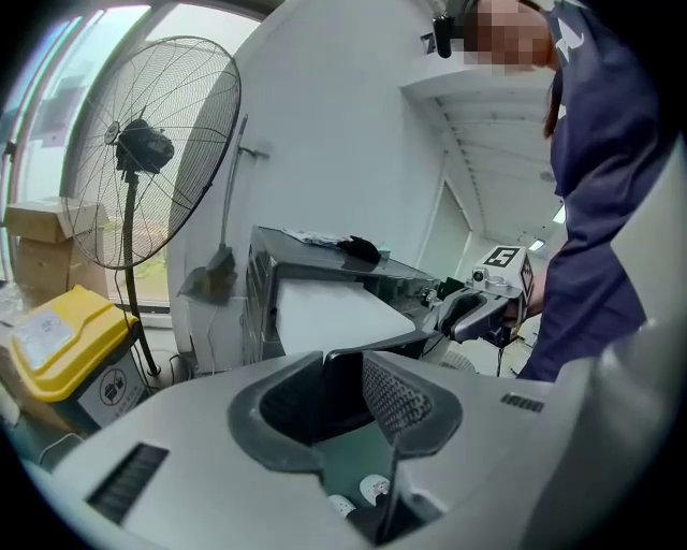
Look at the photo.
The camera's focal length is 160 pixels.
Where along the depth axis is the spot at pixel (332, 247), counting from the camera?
530 millimetres.
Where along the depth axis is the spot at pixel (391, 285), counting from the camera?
362 millimetres.
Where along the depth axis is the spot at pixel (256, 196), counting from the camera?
754 millimetres.
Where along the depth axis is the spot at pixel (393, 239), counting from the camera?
1655 millimetres.
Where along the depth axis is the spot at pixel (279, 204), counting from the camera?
853 millimetres.
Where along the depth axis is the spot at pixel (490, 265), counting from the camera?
214 millimetres.
